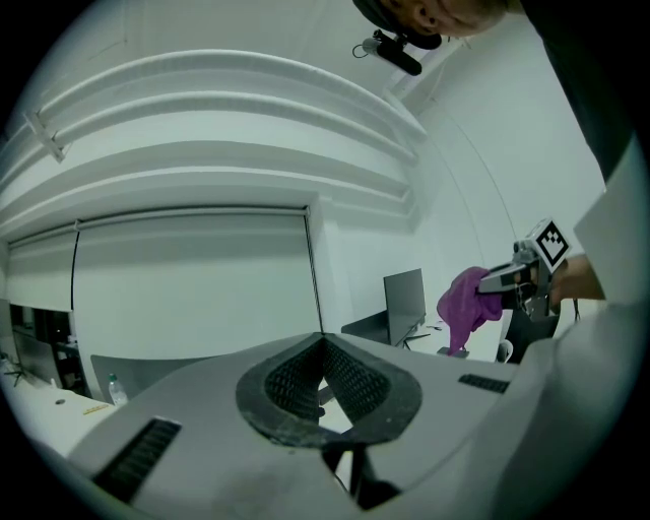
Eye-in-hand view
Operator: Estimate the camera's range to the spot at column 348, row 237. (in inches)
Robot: That's 38.9 in.
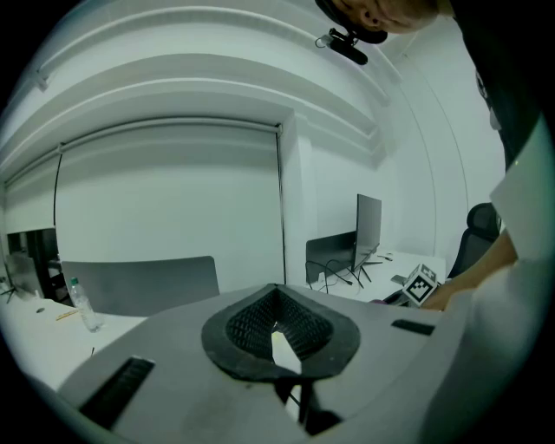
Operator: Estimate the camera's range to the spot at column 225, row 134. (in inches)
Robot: That's 27.9 in.
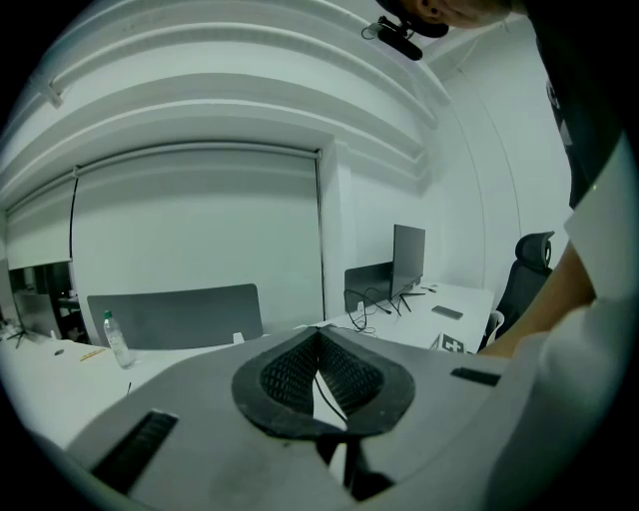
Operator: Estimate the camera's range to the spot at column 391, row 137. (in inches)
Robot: That's 38.9 in.
